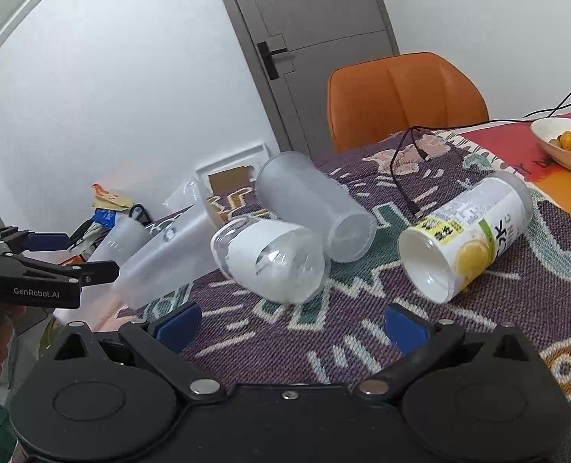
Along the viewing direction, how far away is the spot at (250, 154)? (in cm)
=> 168.6
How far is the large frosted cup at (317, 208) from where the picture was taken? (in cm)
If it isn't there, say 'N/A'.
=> 26.8
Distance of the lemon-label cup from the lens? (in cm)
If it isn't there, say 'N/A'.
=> 16.6
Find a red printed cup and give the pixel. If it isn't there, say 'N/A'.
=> N/A
